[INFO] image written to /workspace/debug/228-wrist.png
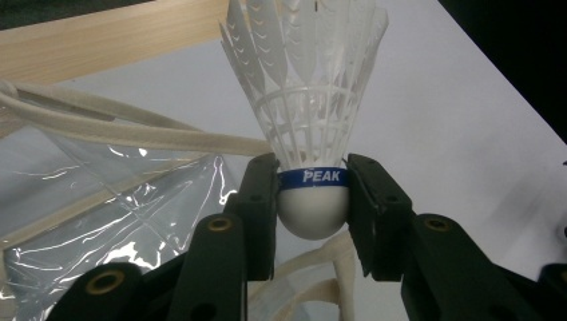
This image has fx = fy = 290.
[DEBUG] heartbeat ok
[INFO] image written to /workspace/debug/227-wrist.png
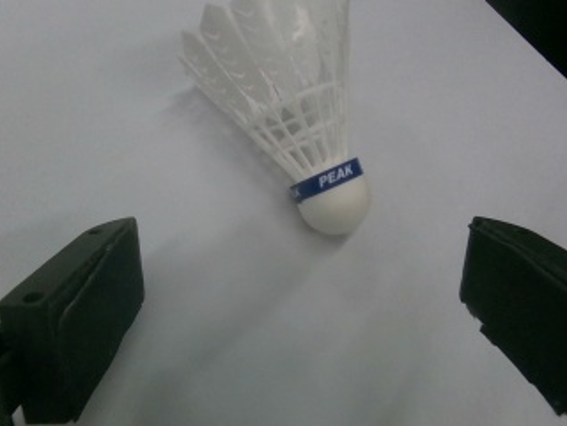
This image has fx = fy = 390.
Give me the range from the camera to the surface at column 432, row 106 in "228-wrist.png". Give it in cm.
43.3 cm.

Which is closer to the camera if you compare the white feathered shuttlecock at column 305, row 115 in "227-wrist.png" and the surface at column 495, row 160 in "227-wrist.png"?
The white feathered shuttlecock at column 305, row 115 in "227-wrist.png".

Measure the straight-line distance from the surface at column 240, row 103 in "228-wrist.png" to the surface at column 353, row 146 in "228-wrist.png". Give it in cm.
15.2 cm.

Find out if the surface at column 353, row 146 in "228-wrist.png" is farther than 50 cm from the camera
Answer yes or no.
No.

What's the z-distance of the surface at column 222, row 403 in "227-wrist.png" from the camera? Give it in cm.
10.8 cm.

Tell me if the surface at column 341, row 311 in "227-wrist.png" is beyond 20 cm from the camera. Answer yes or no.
No.

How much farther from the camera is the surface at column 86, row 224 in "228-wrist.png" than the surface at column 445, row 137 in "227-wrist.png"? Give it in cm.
5.7 cm.

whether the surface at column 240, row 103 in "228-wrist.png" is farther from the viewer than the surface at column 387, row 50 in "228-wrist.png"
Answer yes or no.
No.

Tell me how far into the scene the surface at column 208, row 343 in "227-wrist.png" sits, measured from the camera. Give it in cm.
11.4 cm.

